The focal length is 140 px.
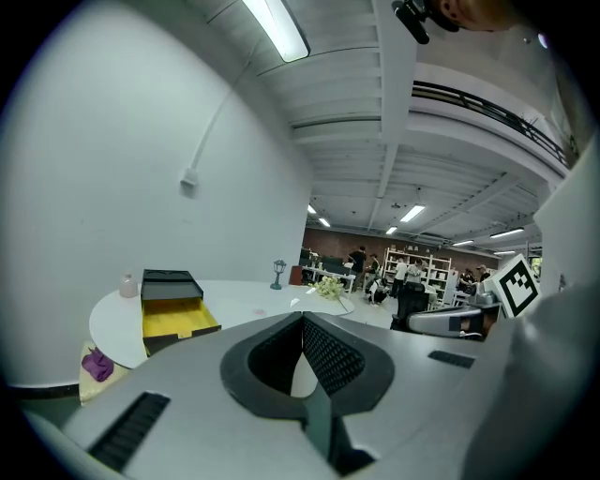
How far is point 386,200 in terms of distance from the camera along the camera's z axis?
10.258 feet

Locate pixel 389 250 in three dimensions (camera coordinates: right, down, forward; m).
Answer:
(3.313, 0.329, 4.824)

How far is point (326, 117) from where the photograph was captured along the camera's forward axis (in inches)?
54.98

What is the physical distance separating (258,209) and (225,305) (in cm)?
104.6

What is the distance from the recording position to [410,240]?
15.834 feet

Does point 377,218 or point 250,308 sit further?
point 377,218

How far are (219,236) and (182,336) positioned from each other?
2.801ft

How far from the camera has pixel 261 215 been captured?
1418 mm

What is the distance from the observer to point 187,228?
0.760 meters

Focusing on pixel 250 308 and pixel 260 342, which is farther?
pixel 250 308

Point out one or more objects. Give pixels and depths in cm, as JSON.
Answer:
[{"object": "box", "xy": [174, 305], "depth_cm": 34.5}]

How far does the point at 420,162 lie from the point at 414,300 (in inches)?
87.15

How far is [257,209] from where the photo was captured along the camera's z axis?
4.437 ft

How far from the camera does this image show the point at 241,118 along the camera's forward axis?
0.933 m

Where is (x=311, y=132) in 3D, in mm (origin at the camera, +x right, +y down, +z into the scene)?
(135, -1445, 1590)

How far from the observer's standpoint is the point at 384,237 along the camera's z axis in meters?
4.905

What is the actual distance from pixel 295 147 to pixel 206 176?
1.491m

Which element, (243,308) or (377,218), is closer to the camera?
(243,308)
